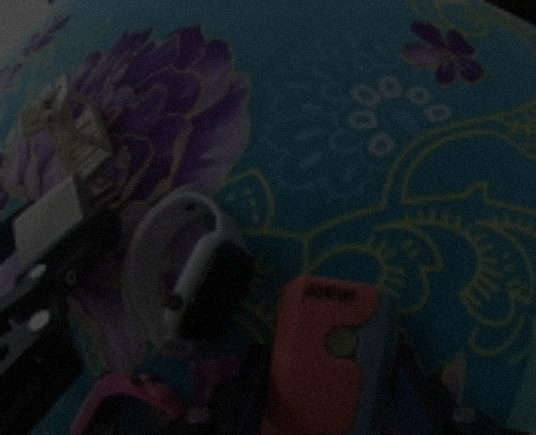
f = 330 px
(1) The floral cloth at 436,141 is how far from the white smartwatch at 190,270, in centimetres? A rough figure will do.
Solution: 11 cm
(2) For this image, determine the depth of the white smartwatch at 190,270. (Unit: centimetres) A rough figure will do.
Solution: 10 cm
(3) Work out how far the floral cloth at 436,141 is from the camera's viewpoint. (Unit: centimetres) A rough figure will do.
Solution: 13 cm
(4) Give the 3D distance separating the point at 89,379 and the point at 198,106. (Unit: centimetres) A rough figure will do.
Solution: 14 cm
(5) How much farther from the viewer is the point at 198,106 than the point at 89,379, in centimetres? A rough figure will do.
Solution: 3 cm
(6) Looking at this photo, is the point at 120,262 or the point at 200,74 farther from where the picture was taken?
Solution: the point at 200,74
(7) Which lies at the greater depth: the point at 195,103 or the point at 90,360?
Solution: the point at 195,103
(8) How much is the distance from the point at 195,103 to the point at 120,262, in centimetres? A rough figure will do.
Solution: 9 cm
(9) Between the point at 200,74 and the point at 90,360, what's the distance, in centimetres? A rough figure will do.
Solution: 15 cm
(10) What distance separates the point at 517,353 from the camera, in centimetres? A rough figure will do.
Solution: 9 cm
